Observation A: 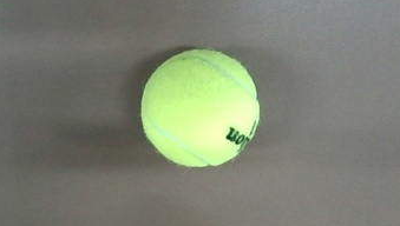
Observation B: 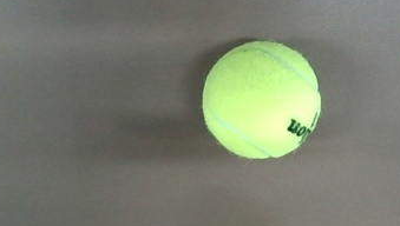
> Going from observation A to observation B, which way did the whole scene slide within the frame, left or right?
Right.
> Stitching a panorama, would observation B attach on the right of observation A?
No.
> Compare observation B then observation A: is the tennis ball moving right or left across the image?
Left.
